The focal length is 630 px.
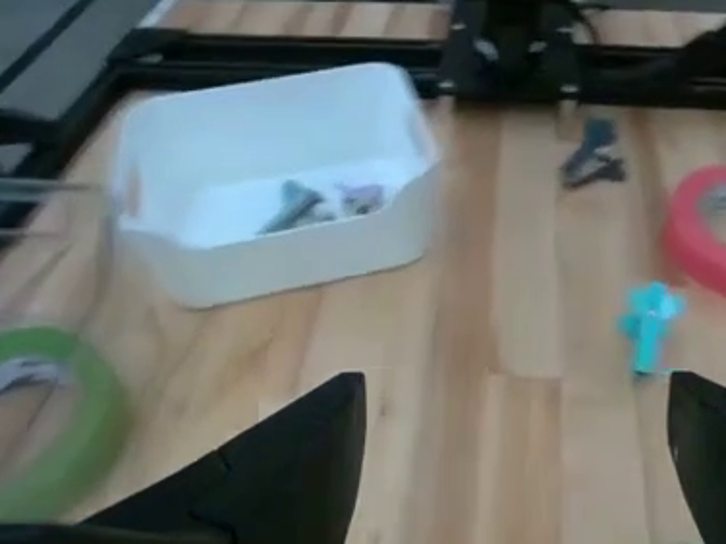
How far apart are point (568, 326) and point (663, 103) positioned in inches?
10.69

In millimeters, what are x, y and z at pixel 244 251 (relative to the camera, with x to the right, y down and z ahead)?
(-70, -12, 396)

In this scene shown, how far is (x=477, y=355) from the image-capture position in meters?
0.377

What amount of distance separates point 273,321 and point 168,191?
0.448ft

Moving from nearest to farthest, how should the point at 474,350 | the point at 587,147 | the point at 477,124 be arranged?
the point at 474,350 < the point at 587,147 < the point at 477,124

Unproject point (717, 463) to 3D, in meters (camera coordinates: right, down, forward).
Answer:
(0.050, 0.027, 0.081)

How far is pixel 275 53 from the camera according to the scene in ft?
2.107

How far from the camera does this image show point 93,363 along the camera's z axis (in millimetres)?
381

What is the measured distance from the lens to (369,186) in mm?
453

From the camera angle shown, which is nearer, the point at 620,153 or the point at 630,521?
the point at 630,521

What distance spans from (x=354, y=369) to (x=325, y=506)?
300 mm

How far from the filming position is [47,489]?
0.335 m

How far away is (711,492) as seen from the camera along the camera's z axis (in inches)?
3.28

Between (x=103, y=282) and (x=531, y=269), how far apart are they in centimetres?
29.6

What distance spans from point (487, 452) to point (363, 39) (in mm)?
452

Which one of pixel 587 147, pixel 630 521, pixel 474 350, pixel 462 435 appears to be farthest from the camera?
pixel 587 147

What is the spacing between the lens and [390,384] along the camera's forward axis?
14.64 inches

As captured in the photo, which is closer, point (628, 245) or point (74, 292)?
point (628, 245)

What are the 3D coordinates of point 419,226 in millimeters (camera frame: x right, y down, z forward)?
(38, -30, 412)

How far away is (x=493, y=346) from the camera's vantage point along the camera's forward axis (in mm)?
380

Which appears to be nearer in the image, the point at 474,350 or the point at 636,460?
the point at 636,460

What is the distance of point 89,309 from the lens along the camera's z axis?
447 millimetres

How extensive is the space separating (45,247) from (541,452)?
382 millimetres
